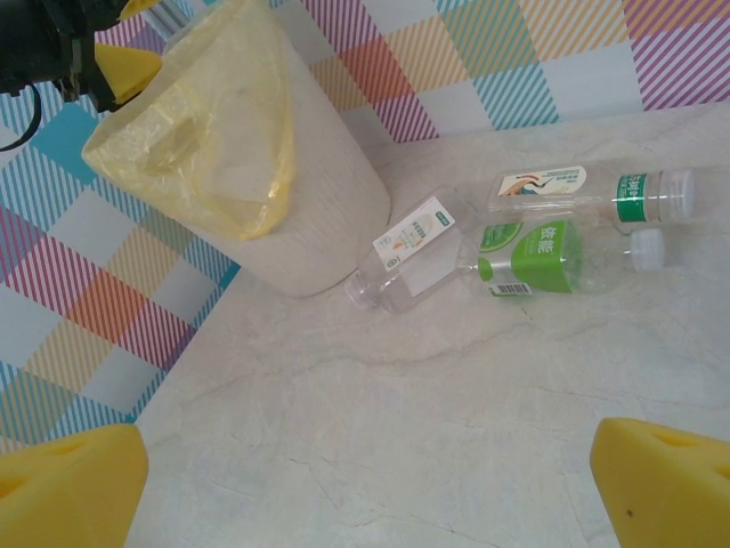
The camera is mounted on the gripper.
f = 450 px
**For the yellow bag at pixel (201, 147) to come late in a sideways sweep across the picture, which side should the sweep start on, left or right?**
right

**As a diptych made by cutting this image in two, which panel shows the white-capped green-labelled bottle at pixel (653, 196), right or left?**
right

